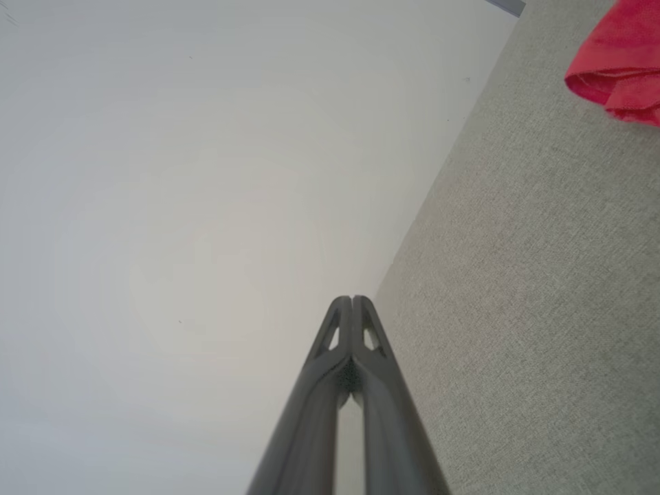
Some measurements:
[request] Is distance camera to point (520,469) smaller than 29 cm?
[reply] yes
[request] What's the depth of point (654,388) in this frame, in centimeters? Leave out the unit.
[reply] 12.0
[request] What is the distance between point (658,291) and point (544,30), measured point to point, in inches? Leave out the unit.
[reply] 9.4
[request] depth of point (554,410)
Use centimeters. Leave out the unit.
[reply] 15.6
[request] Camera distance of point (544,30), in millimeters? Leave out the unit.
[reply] 268
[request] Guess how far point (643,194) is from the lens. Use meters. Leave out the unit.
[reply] 0.147
